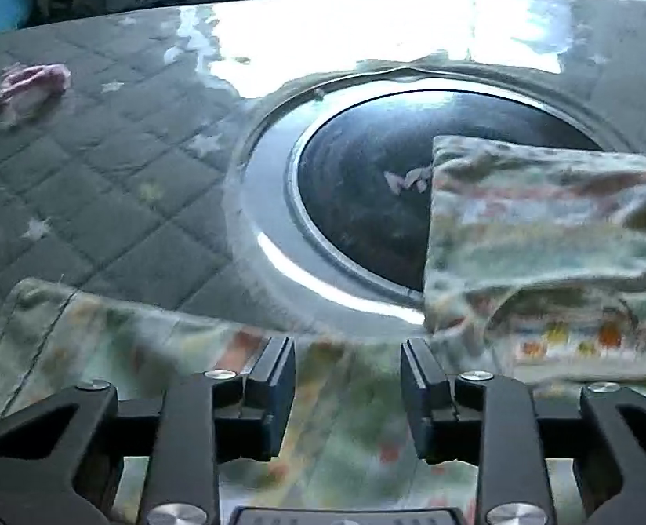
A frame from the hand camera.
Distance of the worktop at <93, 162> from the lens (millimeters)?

389 mm.

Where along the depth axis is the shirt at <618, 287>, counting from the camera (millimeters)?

278 mm.

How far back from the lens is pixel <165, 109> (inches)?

17 in.

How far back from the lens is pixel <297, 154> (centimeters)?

39 cm.

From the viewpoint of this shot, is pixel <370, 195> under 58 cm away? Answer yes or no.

Yes.

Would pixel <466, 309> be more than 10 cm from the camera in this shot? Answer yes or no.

Yes.

